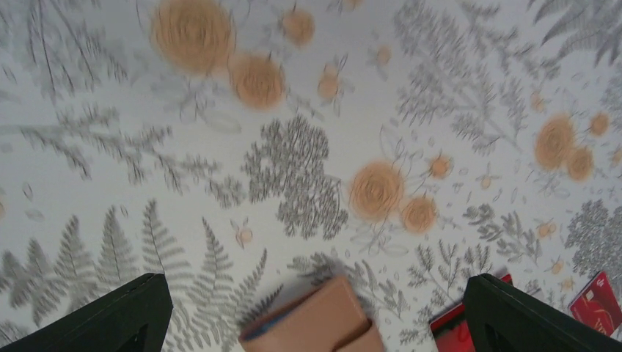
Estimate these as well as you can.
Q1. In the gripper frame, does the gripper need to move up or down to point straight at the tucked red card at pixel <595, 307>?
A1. down

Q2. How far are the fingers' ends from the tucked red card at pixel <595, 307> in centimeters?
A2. 38.5cm

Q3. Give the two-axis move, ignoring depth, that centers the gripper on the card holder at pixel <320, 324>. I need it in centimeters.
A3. 0.3cm right / 10.2cm down

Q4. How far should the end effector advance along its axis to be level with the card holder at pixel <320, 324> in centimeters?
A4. 7.3cm

